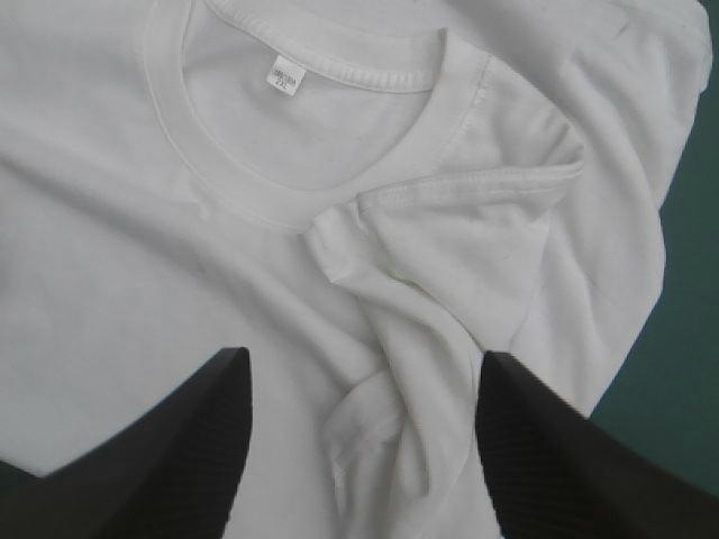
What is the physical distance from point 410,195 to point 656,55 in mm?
132

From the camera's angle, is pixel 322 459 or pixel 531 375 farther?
pixel 322 459

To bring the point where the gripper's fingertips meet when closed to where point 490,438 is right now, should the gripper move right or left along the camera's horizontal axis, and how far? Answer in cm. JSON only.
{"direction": "right", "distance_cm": 2.5}

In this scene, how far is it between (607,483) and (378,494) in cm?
21.5

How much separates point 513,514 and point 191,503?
0.180 ft

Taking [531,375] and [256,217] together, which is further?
[256,217]

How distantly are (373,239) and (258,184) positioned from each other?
0.069m

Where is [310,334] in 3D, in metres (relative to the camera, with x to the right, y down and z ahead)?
(-0.024, 0.047, 0.284)

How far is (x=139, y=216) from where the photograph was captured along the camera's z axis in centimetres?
29.7

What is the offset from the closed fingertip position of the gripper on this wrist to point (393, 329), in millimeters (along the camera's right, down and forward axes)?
(15, 8, 138)

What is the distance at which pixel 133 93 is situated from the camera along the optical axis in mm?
298

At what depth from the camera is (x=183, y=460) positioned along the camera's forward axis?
81 mm

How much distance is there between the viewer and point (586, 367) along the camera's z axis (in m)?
0.270

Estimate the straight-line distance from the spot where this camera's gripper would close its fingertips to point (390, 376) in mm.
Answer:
151

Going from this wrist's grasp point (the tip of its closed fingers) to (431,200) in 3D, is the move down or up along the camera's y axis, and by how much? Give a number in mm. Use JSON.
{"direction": "up", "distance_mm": 52}

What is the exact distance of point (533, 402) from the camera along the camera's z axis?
95mm

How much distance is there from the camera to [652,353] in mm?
266

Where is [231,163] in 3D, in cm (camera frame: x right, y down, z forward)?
(-6.6, -4.2, 29.2)

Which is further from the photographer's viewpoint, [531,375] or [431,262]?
[431,262]

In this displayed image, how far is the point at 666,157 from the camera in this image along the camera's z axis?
26.2 centimetres

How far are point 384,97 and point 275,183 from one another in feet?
0.234

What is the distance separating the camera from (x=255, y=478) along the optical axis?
291 millimetres

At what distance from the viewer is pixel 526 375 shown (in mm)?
105

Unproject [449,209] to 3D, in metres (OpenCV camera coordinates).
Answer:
(0.042, -0.016, 0.255)

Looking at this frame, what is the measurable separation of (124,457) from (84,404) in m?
0.261
